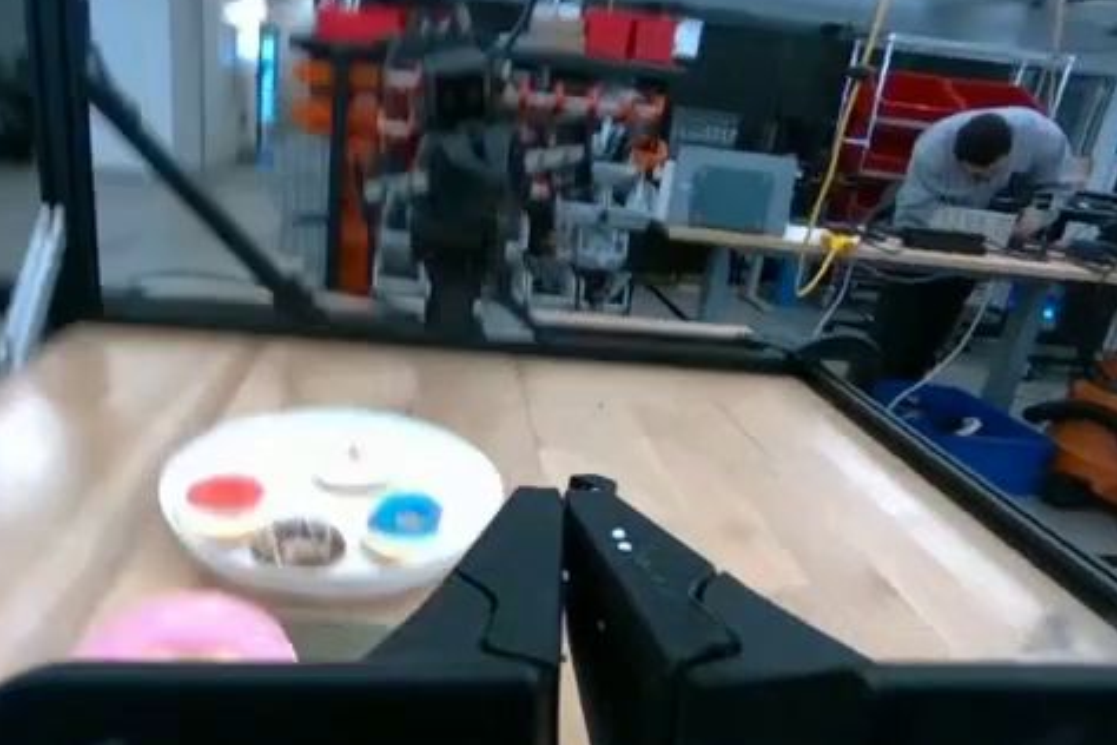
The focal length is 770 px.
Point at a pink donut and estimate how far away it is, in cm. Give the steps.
Position in the image: (194, 625)
Opposite edges: (97, 627), (279, 627)
Size in pixels = 279 - 97 = 182 px
Actual size ≈ 6.3 cm
Depth = focal length * actual size / size in pixels = 770 * 6.3 / 182 = 26.7 cm
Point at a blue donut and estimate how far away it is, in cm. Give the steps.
Position in the image: (404, 519)
Opposite edges: (371, 515), (439, 515)
Size in pixels = 439 - 371 = 68 px
Actual size ≈ 3.7 cm
Depth = focal length * actual size / size in pixels = 770 * 3.7 / 68 = 41.9 cm
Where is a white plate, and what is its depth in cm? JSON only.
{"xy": [274, 449], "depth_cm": 49.3}
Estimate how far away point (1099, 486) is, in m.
2.325
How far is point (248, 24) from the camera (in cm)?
454.9
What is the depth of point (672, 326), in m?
0.868
